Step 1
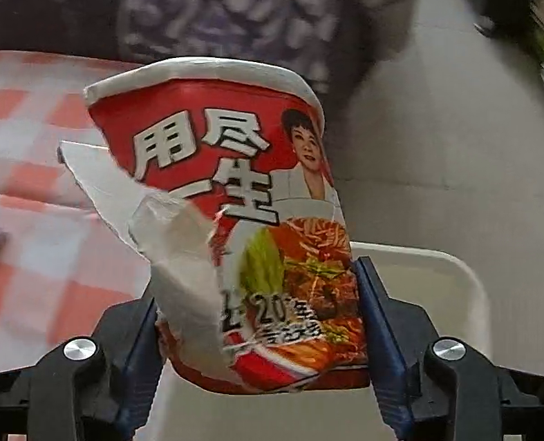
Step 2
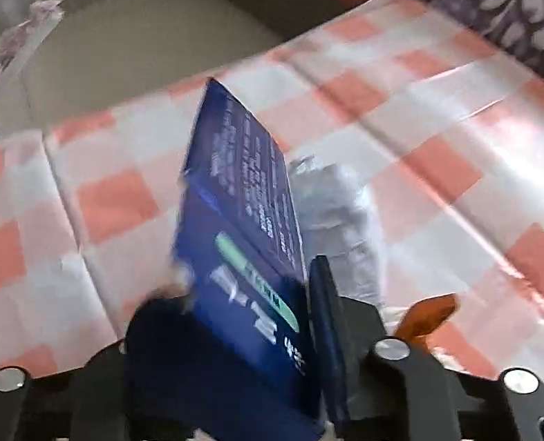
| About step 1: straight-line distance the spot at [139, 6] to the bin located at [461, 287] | 0.475 m |
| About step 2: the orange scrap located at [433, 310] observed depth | 0.197 m |
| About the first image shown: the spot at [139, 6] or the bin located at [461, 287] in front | The bin located at [461, 287] |
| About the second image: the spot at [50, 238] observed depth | 0.287 m |
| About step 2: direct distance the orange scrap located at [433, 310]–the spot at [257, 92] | 0.266 m |
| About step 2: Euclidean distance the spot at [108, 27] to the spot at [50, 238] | 0.937 m |
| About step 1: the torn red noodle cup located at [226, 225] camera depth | 0.088 m |
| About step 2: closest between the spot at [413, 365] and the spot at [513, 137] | The spot at [413, 365] |
